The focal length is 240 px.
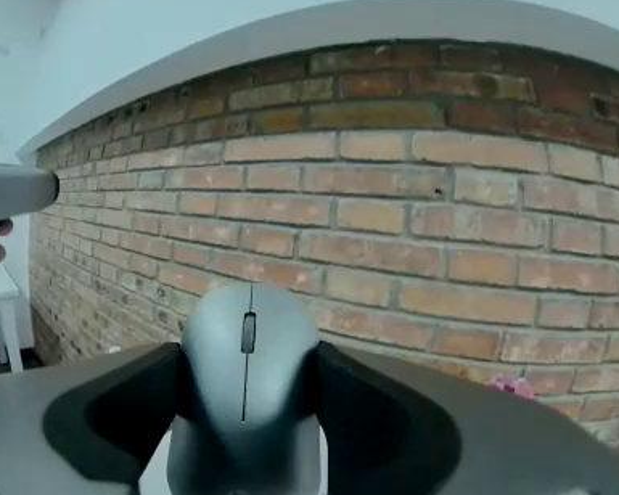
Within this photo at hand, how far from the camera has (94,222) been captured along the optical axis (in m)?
0.624

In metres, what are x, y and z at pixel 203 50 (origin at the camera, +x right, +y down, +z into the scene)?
(-0.181, -0.373, 0.343)

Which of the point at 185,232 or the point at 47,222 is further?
the point at 47,222

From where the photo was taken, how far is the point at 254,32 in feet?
1.026

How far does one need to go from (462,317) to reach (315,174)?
0.337 meters

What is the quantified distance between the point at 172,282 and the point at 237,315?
52.2 cm

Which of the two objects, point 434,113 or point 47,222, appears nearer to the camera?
point 434,113

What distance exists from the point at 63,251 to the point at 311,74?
115.5cm

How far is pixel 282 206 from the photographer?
44.1 centimetres

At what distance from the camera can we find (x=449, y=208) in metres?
0.371

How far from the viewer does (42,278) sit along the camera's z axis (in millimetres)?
814

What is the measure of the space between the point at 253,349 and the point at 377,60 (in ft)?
1.631

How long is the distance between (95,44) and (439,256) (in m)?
1.072

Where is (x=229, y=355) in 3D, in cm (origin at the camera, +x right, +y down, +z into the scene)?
(-2.9, 4.2, 8.6)

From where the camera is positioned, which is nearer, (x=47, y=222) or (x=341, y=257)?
(x=341, y=257)

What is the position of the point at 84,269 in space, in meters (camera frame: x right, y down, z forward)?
(-0.813, 0.097, 0.652)

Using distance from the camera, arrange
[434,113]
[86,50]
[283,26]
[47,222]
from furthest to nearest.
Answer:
[47,222] > [86,50] > [434,113] > [283,26]

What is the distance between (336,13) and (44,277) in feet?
5.289

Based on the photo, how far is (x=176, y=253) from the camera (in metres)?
0.515

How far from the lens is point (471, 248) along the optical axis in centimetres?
36.4

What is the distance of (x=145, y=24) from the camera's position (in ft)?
1.153

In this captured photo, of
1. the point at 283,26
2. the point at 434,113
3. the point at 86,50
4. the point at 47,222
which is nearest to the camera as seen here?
the point at 283,26

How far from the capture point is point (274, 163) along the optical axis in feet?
1.457
